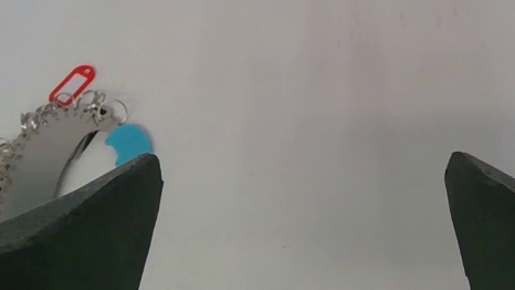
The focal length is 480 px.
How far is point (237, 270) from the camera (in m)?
0.313
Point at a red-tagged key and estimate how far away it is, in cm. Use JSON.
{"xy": [81, 78], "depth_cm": 43.0}
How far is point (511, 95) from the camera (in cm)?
36.6
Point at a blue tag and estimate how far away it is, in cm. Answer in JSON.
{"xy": [129, 140], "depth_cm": 38.3}
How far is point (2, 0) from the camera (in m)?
0.511
